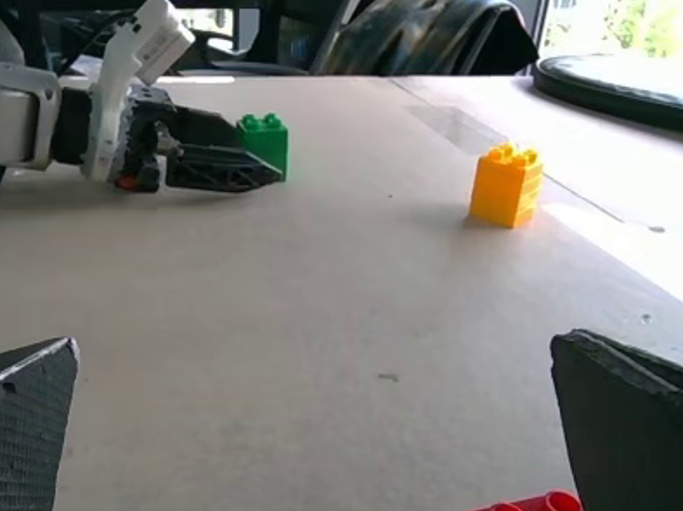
Compare pixel (139, 94) with pixel (522, 508): which one is closer to the camera?
1: pixel (522, 508) 2: pixel (139, 94)
1
Find the distance between pixel (515, 198) and the camera.
1: 416 mm 2: 108 mm 3: 211 mm
1
Please identify which of pixel (227, 205) and pixel (247, 265) is nearest the camera.
1: pixel (247, 265) 2: pixel (227, 205)
1
Give me the depth of pixel (638, 376).
1: 84 mm 2: 41 mm 3: 20 mm
1
what is distance of pixel (619, 326) to the camera
1: 160 mm 2: 325 mm
2
